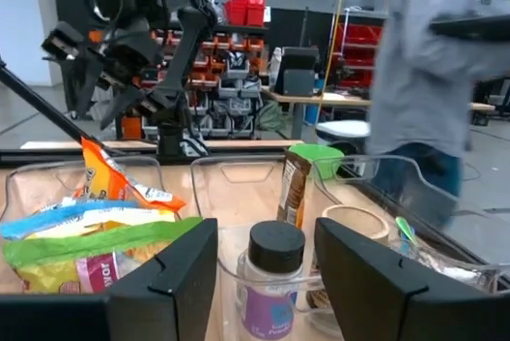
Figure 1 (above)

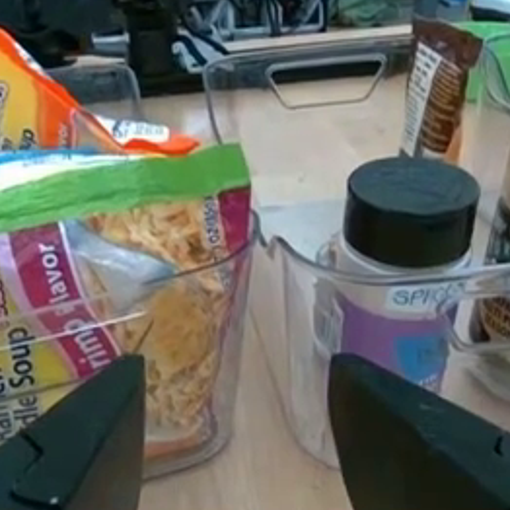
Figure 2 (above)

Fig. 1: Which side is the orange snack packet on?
left
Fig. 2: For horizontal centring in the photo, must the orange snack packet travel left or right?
right
